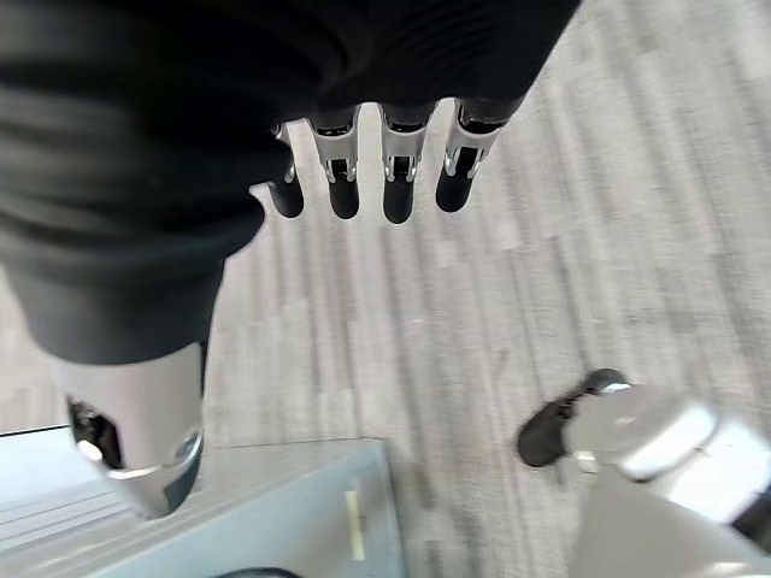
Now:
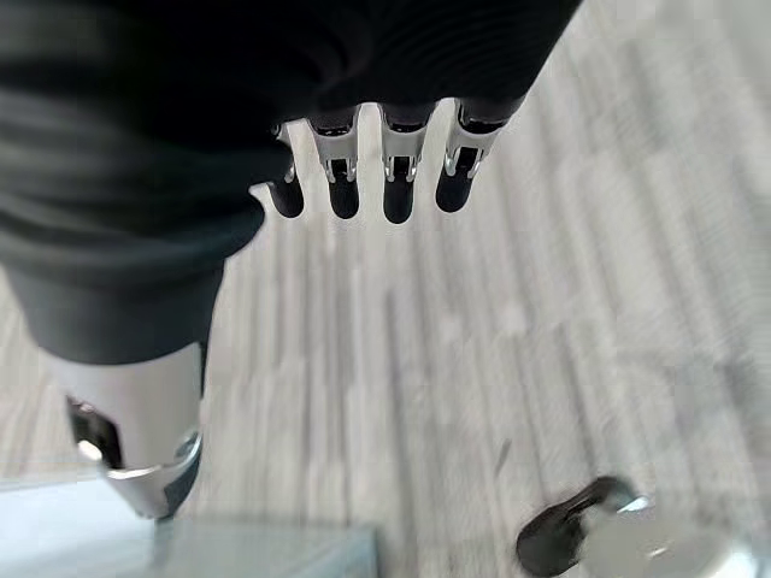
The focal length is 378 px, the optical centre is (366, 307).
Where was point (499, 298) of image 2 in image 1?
[493, 215]
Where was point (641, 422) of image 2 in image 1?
[632, 318]
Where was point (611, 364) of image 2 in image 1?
[603, 268]
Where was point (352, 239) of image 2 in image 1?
hidden
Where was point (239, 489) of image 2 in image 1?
[255, 423]
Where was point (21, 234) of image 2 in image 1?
on the gripper
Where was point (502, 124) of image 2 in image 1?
on the gripper
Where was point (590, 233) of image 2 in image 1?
[583, 139]
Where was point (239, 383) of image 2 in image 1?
[246, 326]
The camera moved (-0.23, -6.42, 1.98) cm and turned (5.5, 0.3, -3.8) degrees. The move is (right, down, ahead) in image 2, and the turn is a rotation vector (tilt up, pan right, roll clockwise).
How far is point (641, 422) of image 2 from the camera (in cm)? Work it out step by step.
Same point in image 1: (632, 318)
Lens distortion: small
Without the rotation = (632, 318) rotated by (-5.5, -0.3, 3.8) degrees = (629, 372)
Shift in y = 372 - 422 = -50 px
Pixels from centre = 372 - 307 = 65 px
Depth = (focal length * move down - pixels from centre * move ahead) / shift = (378 * (-6.42) - 65 * 1.98) / (-50) = (-2426.76 - 128.7) / (-50) = -2555.46 / (-50) = 51.1 cm
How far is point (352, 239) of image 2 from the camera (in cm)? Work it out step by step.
Same point in image 1: hidden, so can't triangulate
Estimated depth ~ 83.8 cm
